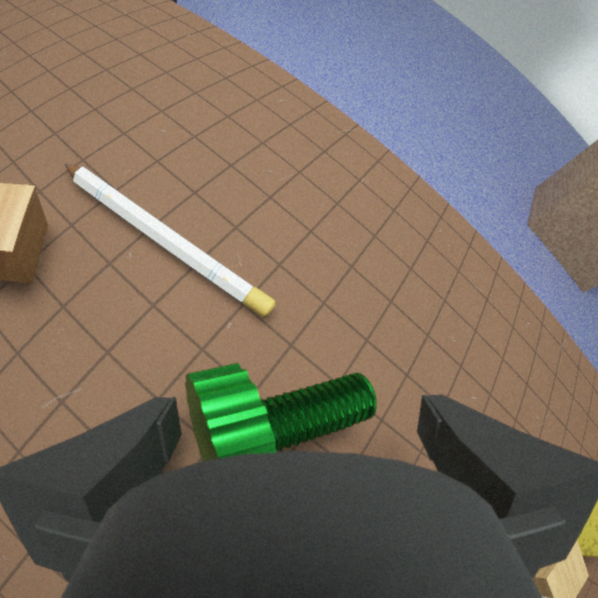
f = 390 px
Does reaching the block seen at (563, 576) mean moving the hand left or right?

right

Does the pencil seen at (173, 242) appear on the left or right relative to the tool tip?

left

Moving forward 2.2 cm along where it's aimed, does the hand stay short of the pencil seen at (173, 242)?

yep

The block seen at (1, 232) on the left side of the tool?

yep

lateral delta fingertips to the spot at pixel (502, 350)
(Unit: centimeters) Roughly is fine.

right 13 cm

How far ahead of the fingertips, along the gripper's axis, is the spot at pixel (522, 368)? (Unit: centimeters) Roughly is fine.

9 cm

